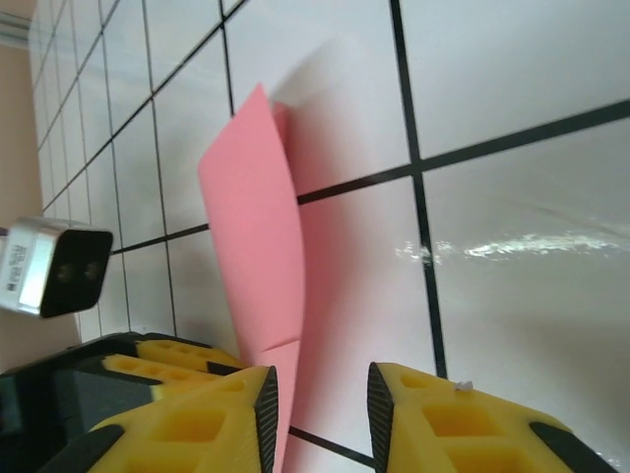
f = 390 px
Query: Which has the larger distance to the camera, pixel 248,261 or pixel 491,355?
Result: Pixel 248,261 is farther.
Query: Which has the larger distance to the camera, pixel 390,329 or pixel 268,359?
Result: Pixel 268,359 is farther.
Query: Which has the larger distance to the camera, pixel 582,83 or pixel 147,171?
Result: Pixel 147,171 is farther.
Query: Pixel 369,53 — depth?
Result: I'd estimate 13.0 centimeters.
